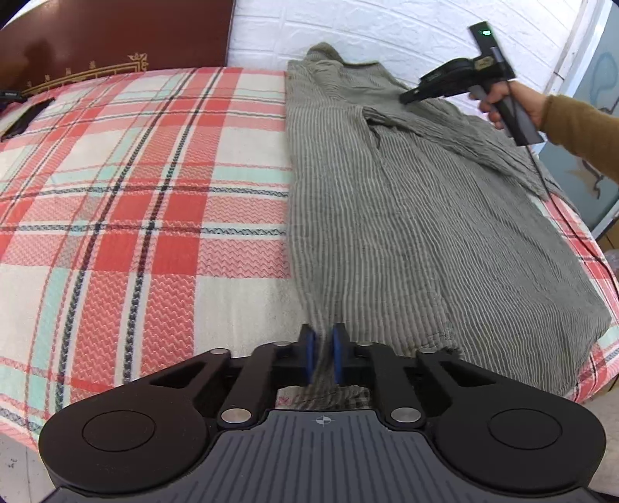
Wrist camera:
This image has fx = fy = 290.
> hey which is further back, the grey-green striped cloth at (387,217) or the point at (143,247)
The grey-green striped cloth at (387,217)
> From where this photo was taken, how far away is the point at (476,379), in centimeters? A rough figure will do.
7 cm
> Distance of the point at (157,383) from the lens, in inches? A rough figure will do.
3 in
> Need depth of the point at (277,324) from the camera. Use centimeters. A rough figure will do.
17 cm
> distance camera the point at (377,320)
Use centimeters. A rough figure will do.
17 cm
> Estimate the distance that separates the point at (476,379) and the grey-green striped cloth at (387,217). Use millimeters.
181 mm
